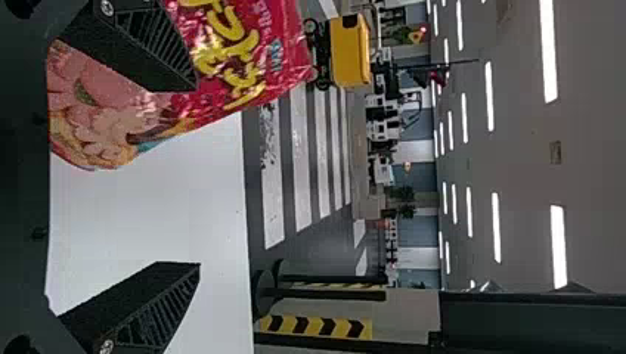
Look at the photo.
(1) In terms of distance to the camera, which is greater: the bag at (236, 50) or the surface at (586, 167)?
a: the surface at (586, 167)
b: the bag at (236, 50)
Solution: a
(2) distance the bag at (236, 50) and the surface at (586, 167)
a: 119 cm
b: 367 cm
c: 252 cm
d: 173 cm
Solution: b
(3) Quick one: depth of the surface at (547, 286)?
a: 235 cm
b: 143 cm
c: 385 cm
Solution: c
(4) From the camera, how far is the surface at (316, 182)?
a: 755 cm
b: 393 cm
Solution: b
